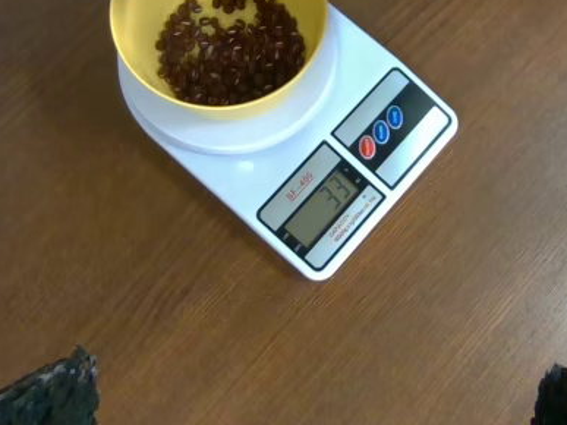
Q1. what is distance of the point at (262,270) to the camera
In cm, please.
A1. Around 31.9 centimetres.

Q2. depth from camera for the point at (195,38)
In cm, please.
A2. I'd estimate 30.8 centimetres.

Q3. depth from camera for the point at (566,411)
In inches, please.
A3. Depth: 3.3 inches.

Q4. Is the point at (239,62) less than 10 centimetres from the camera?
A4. No

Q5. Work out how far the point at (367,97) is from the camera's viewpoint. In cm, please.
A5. Depth: 32.0 centimetres.

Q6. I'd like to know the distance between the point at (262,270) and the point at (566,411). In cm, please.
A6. It's about 24.4 centimetres.

